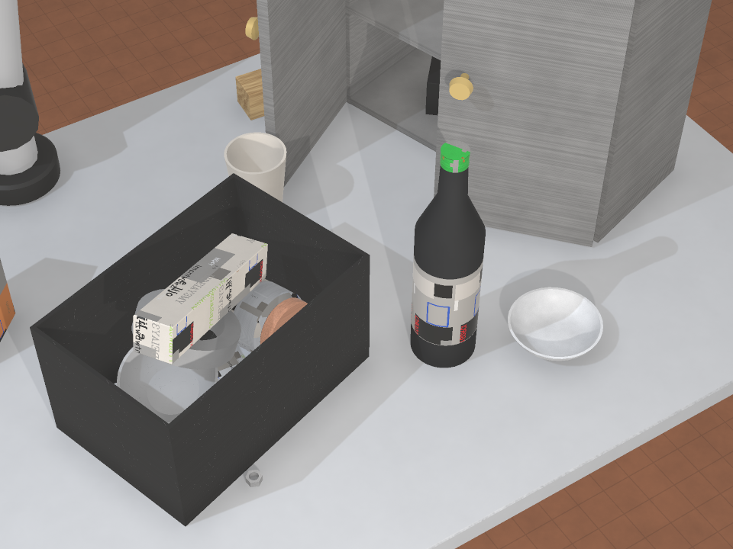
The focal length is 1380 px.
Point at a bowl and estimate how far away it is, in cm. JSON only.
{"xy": [555, 323], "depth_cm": 162.6}
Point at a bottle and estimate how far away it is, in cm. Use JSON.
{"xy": [447, 267], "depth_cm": 146.1}
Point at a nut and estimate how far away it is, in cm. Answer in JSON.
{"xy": [252, 474], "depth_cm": 147.8}
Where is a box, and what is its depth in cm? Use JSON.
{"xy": [199, 298], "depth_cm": 138.7}
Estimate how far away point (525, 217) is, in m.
1.71
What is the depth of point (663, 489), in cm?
246.9
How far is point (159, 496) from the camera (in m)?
1.44
